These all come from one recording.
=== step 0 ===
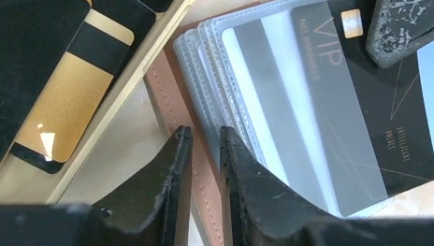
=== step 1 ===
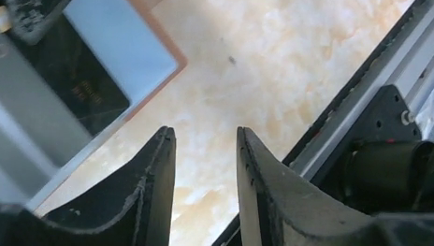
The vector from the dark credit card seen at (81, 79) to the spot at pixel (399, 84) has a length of 32 cm.
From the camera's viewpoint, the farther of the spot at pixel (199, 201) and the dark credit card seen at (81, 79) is the spot at pixel (199, 201).
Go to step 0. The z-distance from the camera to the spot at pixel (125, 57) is 15 cm.
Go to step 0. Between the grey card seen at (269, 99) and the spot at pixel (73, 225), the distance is 12 cm.
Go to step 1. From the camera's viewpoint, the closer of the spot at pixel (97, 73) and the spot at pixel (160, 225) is the spot at pixel (160, 225).
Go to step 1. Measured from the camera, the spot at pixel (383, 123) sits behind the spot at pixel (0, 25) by 19 cm.
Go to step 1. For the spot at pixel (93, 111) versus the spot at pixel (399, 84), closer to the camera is the spot at pixel (93, 111).
